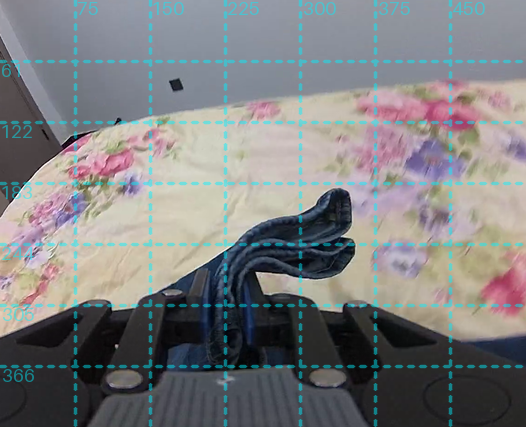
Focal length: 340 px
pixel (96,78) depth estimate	7 feet.
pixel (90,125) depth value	8 feet.
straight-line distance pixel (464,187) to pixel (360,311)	2 feet.
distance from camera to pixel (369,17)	5 feet.
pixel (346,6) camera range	5 feet.
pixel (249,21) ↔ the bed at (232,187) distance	5 feet.
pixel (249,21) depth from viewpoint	6 feet.
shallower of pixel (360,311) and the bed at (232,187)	Pixel (360,311).
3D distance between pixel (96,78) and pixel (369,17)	6 feet.
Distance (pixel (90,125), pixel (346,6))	7 feet.
